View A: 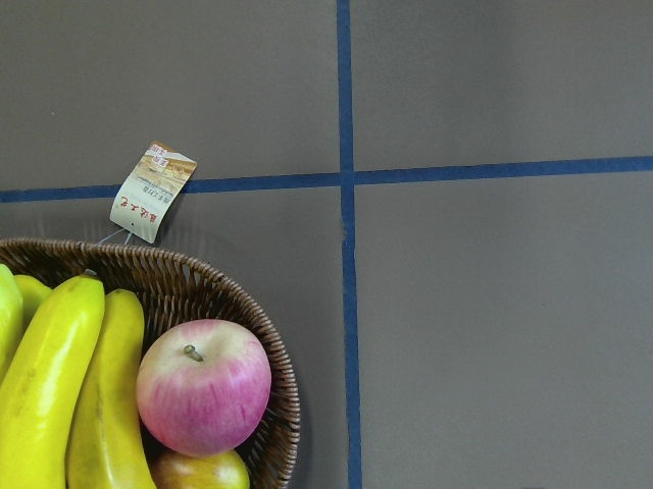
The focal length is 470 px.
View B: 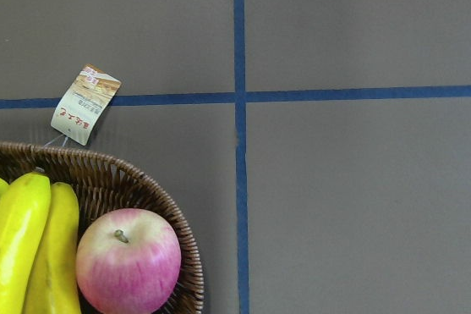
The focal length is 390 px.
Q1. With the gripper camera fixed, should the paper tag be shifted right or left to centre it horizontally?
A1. right

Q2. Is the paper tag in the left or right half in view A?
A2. left

